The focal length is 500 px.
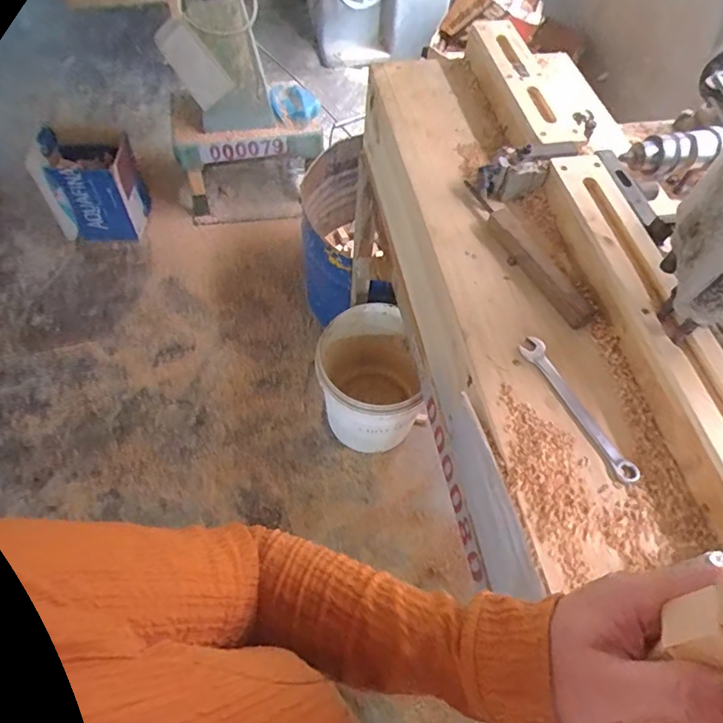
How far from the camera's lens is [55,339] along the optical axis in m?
1.420

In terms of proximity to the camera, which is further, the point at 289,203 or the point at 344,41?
the point at 344,41

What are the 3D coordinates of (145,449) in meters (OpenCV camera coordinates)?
(-0.562, 0.229, 1.300)

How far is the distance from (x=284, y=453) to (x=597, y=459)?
1.042 meters

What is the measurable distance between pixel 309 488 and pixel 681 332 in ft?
3.572

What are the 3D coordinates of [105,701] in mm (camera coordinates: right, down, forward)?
(-95, 126, 185)

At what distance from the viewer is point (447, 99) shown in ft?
2.596

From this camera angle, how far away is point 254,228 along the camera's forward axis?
1.867 meters

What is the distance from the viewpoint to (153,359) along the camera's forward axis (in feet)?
5.116

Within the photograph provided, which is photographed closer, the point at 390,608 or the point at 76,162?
the point at 390,608

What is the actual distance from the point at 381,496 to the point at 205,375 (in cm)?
63.9

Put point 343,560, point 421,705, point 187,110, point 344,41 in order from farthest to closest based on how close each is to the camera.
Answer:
point 344,41, point 187,110, point 421,705, point 343,560

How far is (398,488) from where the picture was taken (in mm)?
1437

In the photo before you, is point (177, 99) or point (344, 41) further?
point (344, 41)

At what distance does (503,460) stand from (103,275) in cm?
137.5

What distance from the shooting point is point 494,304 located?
0.591m

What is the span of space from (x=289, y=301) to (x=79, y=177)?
2.283 ft

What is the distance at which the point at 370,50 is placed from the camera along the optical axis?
2.488 meters

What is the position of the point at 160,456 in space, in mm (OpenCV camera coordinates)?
(-526, 248, 1310)

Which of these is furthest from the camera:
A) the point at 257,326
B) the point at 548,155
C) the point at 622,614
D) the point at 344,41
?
the point at 344,41

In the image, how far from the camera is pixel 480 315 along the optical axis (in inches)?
22.86

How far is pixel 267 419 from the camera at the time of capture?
59.99 inches

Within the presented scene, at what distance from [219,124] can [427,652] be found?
1872 mm
